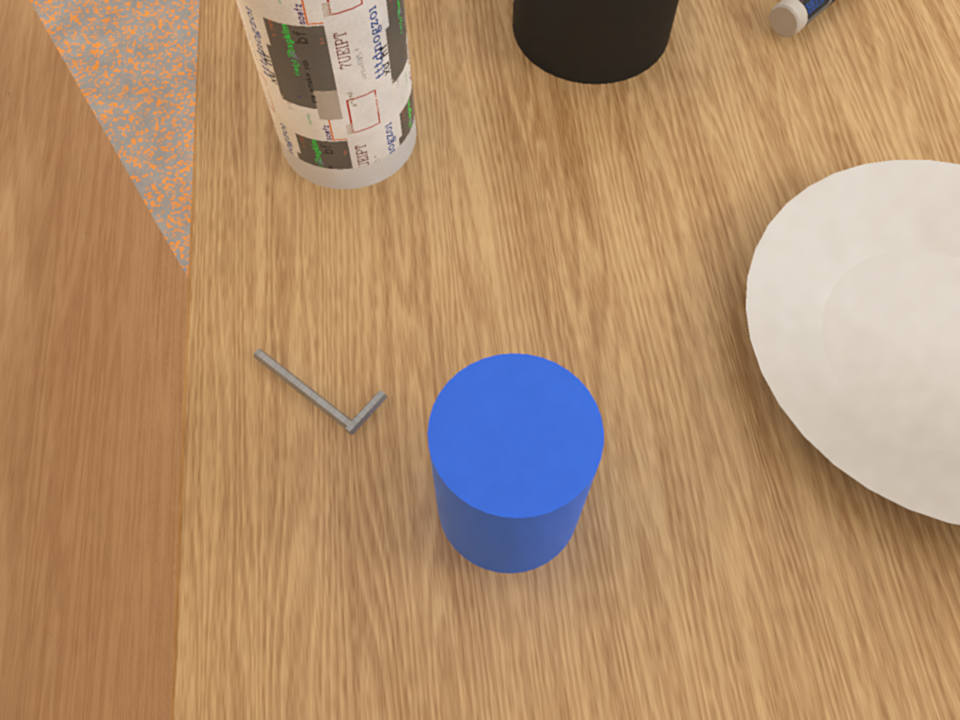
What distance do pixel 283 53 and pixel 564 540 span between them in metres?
0.218

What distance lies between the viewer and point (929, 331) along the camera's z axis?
37.6cm

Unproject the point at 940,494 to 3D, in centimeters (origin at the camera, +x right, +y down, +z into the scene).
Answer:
(17.6, 5.1, 33.1)

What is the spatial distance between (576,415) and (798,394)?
4.67 inches

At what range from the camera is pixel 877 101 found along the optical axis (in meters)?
0.440

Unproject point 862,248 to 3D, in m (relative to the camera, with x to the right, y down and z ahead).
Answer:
(0.173, -0.051, 0.393)

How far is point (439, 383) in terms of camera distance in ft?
1.212

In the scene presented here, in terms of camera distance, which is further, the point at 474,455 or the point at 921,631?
the point at 921,631

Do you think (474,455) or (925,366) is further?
(925,366)

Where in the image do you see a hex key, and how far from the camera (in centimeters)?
(318, 399), 36.1 centimeters

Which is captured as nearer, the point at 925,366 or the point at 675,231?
the point at 925,366

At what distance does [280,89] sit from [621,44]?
0.552 feet

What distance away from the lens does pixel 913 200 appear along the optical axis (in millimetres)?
395

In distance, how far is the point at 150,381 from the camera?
69.2cm

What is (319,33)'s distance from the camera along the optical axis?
0.329 meters

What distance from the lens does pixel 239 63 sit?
0.450 meters

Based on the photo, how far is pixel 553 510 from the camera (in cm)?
26.7

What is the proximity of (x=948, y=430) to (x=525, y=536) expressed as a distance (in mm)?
193
